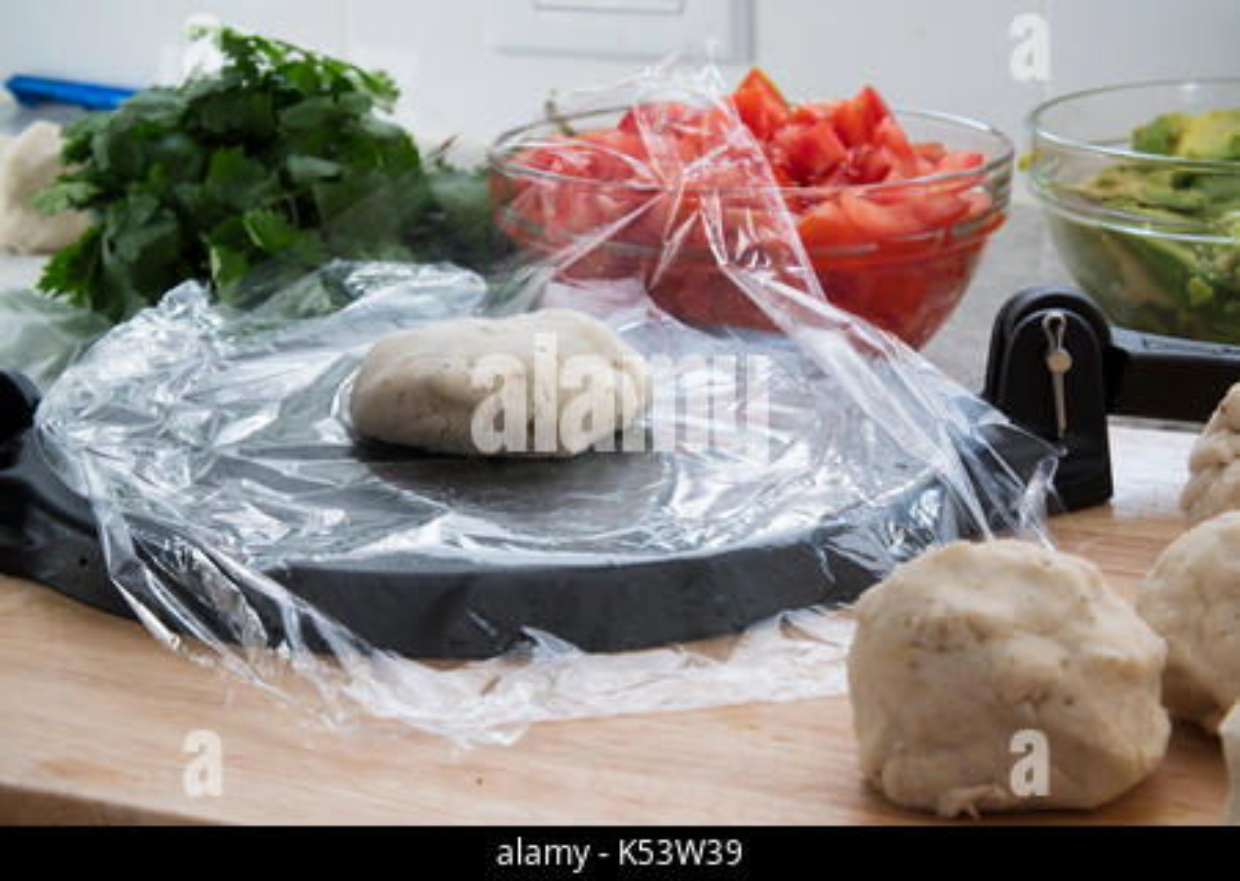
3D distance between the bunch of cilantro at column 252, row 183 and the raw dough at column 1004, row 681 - 0.406 m
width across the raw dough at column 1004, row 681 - 0.053 m
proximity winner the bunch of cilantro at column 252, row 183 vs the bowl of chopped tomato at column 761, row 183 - the bowl of chopped tomato
